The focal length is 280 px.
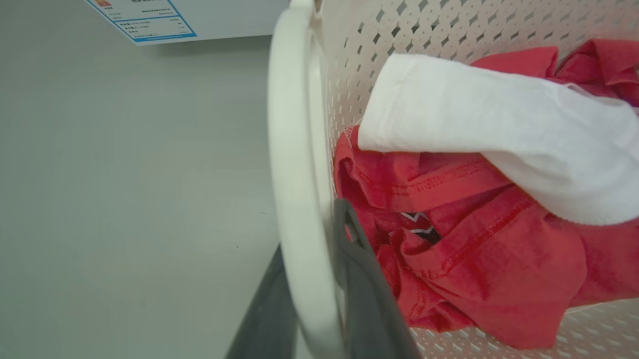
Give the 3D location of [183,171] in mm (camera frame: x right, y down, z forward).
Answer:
(-117, -7, 238)

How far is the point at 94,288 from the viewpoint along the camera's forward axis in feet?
0.716

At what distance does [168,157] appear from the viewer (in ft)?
0.795

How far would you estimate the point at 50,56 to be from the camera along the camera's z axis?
253 millimetres

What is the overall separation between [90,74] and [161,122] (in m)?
0.085

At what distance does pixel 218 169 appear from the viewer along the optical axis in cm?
23.4

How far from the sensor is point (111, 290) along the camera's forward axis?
21.8 centimetres

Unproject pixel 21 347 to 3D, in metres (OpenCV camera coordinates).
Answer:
(-0.257, 0.144, 0.211)

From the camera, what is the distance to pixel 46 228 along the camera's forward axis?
225mm

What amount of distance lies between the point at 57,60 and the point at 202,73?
0.142 m

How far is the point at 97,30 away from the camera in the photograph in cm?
25.9

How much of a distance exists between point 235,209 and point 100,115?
15.7 cm

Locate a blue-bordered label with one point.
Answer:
[140,11]

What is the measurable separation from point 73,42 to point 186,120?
13.7 cm

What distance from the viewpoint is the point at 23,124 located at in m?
0.246
